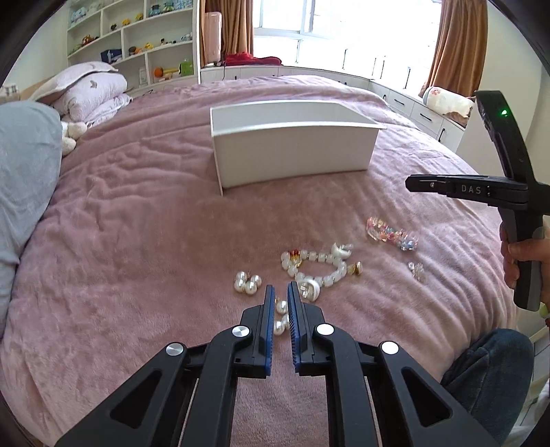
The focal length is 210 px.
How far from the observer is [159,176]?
361mm

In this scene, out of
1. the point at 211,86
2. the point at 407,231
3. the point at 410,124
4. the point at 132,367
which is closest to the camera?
the point at 132,367

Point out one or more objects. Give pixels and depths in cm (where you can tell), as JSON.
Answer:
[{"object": "bracelet", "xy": [392, 234]}, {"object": "pearl drop earring", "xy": [280, 317], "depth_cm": 17.8}, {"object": "pearl cluster earring", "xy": [245, 283], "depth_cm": 20.4}]

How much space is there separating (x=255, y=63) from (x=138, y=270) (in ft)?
6.771

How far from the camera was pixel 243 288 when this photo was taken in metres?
0.198

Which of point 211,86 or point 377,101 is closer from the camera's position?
point 377,101

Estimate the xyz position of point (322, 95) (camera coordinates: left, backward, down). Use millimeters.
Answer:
(-183, -694, -570)

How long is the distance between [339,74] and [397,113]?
1.427 m

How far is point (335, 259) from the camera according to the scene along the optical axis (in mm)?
234

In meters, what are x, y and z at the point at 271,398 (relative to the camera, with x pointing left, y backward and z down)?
(0.004, -0.124, 0.119)

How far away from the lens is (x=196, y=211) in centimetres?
28.0

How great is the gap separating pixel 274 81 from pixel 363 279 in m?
1.255

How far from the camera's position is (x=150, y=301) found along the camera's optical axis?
0.180 meters

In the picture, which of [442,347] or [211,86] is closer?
[442,347]

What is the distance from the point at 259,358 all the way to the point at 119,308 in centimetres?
19.4

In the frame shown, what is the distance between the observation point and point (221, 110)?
355 millimetres

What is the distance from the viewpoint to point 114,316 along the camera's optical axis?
0.531 feet

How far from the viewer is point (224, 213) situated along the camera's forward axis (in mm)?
279
